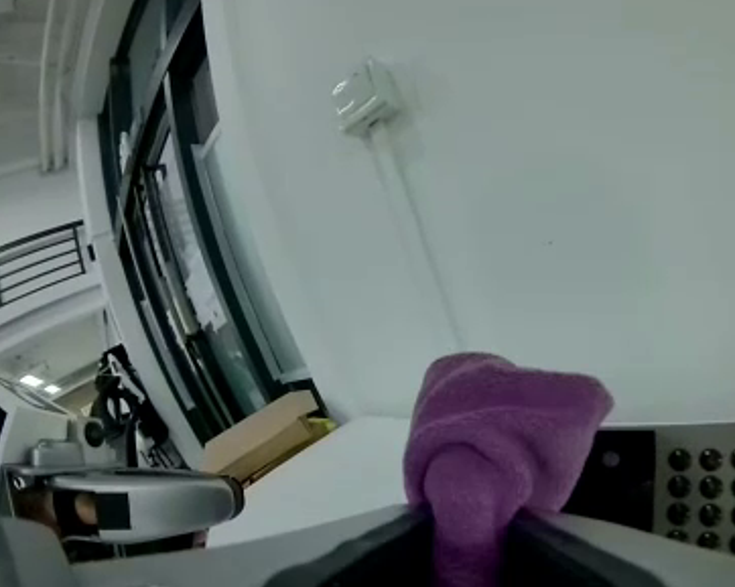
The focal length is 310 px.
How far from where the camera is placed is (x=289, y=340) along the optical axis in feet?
4.605

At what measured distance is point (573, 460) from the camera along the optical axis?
0.077m

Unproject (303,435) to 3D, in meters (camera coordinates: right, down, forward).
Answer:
(-0.139, 0.275, 0.588)

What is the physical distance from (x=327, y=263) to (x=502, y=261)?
319mm

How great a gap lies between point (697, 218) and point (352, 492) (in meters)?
0.517

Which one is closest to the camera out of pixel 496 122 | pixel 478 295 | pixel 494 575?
pixel 494 575

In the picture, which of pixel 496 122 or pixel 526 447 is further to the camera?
pixel 496 122

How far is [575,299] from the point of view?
1.011 ft

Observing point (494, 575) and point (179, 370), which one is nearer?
point (494, 575)

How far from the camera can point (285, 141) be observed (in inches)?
23.28

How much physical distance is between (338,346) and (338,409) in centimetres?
14.7

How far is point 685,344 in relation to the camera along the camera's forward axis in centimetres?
22.0

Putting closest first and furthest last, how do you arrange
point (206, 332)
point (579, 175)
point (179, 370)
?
1. point (579, 175)
2. point (206, 332)
3. point (179, 370)

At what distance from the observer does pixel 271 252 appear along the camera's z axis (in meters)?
0.660

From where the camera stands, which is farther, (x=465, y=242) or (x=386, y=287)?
(x=386, y=287)

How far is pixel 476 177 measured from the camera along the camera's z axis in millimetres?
370

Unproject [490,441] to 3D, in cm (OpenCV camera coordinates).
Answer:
(3.7, 4.7, 8.4)

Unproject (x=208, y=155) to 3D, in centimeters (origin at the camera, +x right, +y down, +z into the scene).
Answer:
(-82.0, -70.2, 155.8)

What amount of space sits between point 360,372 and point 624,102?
22.68 inches

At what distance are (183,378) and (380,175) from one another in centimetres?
285.5

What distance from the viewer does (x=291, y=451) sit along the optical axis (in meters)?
0.578

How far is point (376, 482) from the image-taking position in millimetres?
346

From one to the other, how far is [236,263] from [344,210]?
1.192m
